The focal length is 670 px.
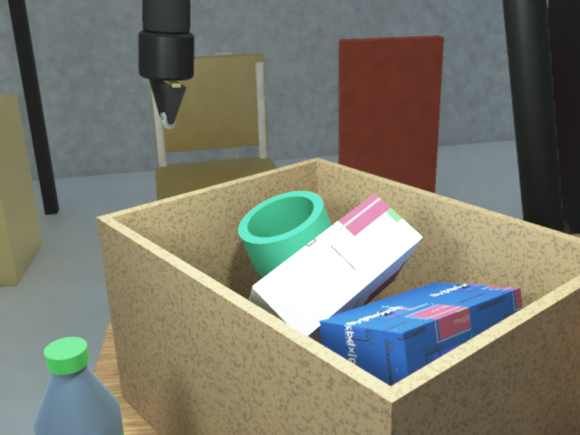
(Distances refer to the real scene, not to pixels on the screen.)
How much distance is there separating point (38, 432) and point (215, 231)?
0.32 meters

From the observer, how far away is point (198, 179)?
2.32 m

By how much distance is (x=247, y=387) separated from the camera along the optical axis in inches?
20.38

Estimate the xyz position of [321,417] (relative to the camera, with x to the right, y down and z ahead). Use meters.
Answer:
(0.021, 0.134, 0.448)

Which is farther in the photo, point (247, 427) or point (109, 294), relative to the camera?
point (109, 294)

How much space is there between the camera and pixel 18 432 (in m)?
1.80

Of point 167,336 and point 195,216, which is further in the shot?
point 195,216

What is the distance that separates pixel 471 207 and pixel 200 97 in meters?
1.88

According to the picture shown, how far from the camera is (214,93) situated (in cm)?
243.3

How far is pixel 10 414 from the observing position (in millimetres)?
1876

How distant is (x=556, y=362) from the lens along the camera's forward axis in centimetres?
52.0

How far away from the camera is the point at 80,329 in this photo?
7.538 ft

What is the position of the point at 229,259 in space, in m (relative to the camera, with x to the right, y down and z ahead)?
(-0.071, 0.050, 0.789)

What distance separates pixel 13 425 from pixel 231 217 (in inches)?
54.65

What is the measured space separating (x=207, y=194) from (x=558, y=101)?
141.8 cm

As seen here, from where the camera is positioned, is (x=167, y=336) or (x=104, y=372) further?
(x=104, y=372)

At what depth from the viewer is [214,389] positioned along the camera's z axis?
565 millimetres

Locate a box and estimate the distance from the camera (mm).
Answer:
[338,268], 596 mm
